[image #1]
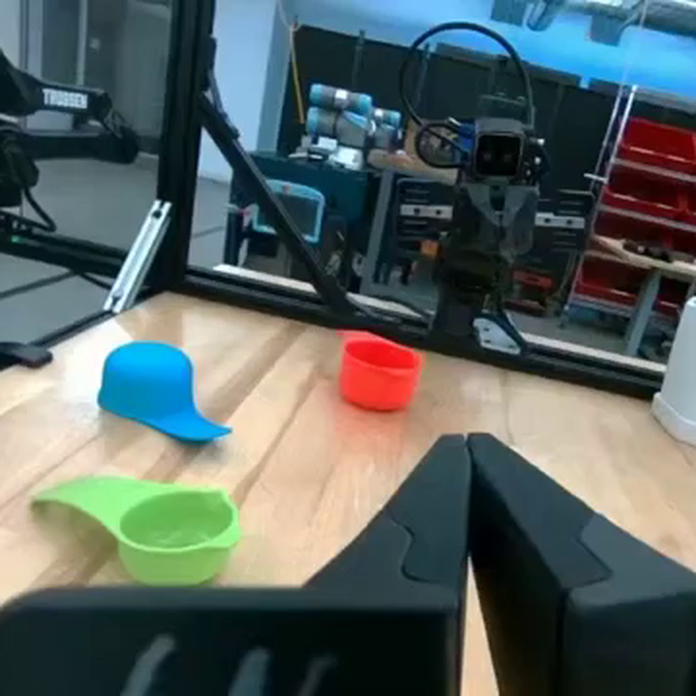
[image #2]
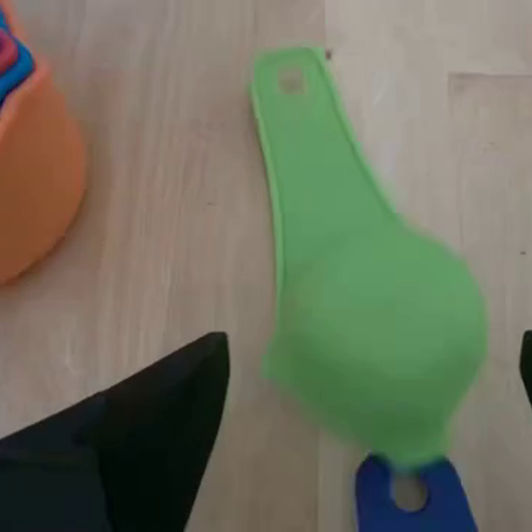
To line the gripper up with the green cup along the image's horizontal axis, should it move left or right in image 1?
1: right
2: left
2
